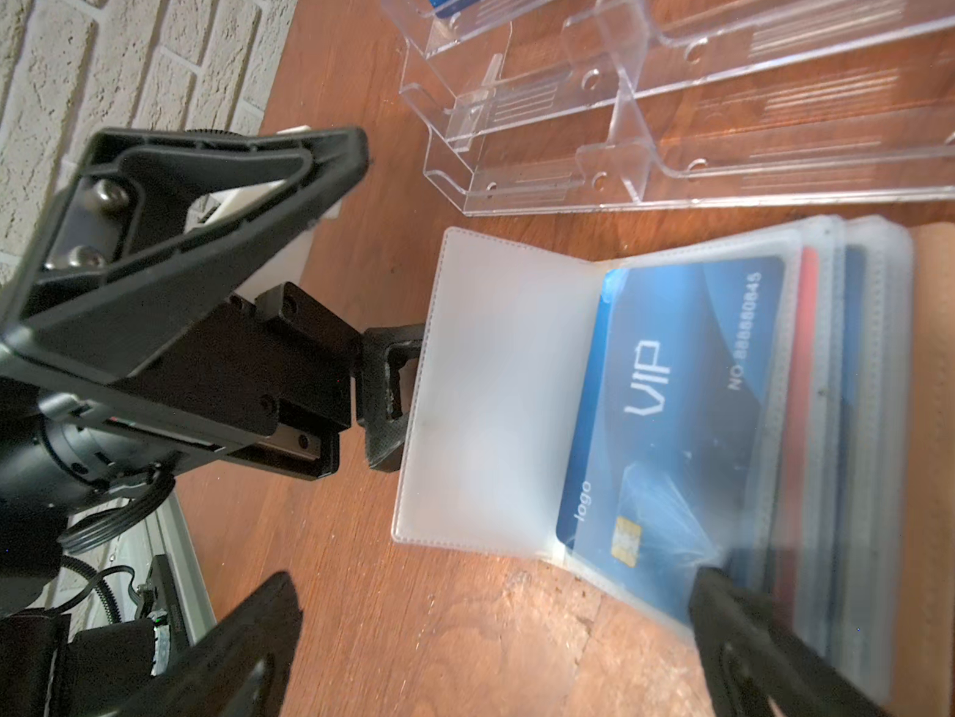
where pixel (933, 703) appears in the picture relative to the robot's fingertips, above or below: below
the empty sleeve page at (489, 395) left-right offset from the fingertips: left 4 mm
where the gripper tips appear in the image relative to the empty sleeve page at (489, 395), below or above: below
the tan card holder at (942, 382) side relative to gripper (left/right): right
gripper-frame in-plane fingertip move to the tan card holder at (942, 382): right 99 mm / up 43 mm
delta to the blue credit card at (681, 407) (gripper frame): right 45 mm / up 32 mm / forward 25 mm
